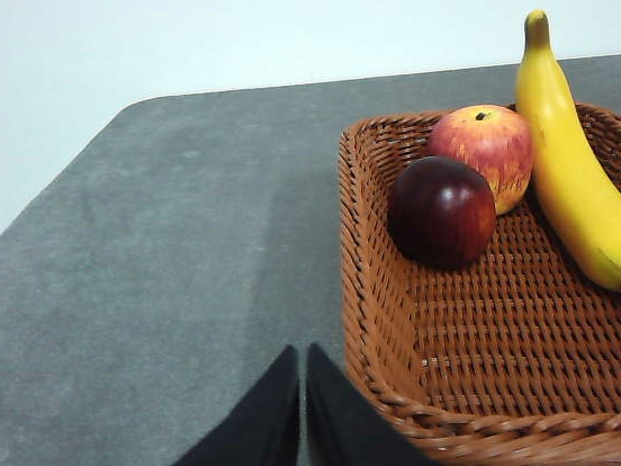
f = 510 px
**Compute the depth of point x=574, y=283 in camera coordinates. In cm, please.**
Its depth is about 29.6 cm.

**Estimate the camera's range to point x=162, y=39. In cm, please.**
Depth: 66.5 cm.

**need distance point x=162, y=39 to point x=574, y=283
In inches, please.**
Best guess: 22.7 in.

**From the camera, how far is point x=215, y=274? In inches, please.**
That's 13.8 in.

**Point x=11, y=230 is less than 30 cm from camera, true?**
no

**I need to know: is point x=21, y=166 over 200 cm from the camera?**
no

